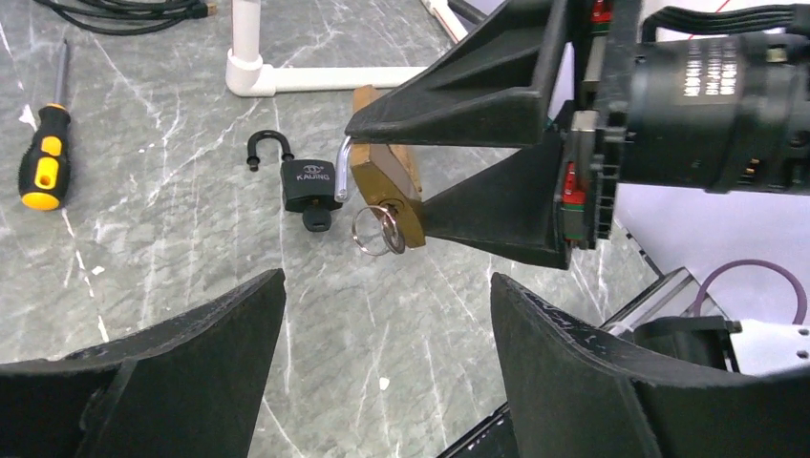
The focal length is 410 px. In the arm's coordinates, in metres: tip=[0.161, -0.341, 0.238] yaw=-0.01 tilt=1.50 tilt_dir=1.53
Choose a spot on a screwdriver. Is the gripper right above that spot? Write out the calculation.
Screwdriver: at (46, 157)
Where the gripper would land: (280, 403)
Gap right in the image ≈ -0.211 m
Gap up in the image ≈ 0.153 m
Image right, in the arm's axes = (cos(yaw), sin(yaw)) = (cos(-0.01), sin(-0.01)) = (1.000, -0.010)
Image up, in the arm's axes = (-sin(yaw), cos(yaw)) = (0.010, 1.000)
Move = gap right × image right + gap up × image up = -0.211 × (1.000, -0.010) + 0.153 × (0.010, 1.000) = (-0.209, 0.155) m
New position = tip + move = (0.161, -0.341) + (-0.209, 0.155) = (-0.048, -0.186) m
Distance to move = √((-0.209)² + 0.155²) = 0.260 m
Lined up (within 0.02 m)? 0.260 ≥ 0.02, so no
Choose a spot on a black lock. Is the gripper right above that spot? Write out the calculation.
Black lock: at (308, 186)
Where the gripper would land: (280, 403)
Gap right in the image ≈ -0.013 m, after correcting for the viewing angle (in raw pixels, the point is right of the landing spot)
Gap up in the image ≈ 0.186 m
Image right, in the arm's axes = (cos(yaw), sin(yaw)) = (cos(-0.01), sin(-0.01)) = (1.000, -0.010)
Image up, in the arm's axes = (-sin(yaw), cos(yaw)) = (0.010, 1.000)
Move = gap right × image right + gap up × image up = -0.013 × (1.000, -0.010) + 0.186 × (0.010, 1.000) = (-0.011, 0.186) m
New position = tip + move = (0.161, -0.341) + (-0.011, 0.186) = (0.150, -0.155) m
Distance to move = √((-0.011)² + 0.186²) = 0.186 m
Lined up (within 0.02 m)? 0.186 ≥ 0.02, so no
